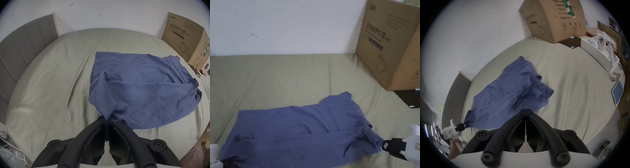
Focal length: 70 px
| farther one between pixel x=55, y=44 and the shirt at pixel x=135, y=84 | pixel x=55, y=44 |
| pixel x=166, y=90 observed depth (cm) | 19.7 |
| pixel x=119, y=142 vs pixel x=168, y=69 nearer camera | pixel x=119, y=142 |
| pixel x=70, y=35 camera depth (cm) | 61.6 |
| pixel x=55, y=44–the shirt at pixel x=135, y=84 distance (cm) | 72.8 |
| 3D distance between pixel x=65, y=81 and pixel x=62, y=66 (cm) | 9.9 |
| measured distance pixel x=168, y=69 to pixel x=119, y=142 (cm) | 38.4 |
